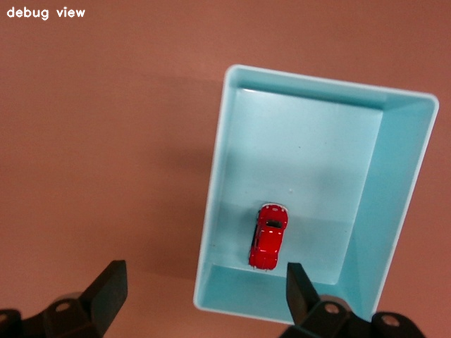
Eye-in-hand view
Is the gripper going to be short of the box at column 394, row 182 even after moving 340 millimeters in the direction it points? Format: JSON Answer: {"answer": false}
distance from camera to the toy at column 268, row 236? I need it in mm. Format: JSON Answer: {"answer_mm": 408}
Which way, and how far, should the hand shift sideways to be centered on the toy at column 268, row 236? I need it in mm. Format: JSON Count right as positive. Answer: {"right_mm": 75}
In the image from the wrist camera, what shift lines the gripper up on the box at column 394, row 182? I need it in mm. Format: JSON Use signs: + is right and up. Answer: {"right_mm": 231, "up_mm": 21}
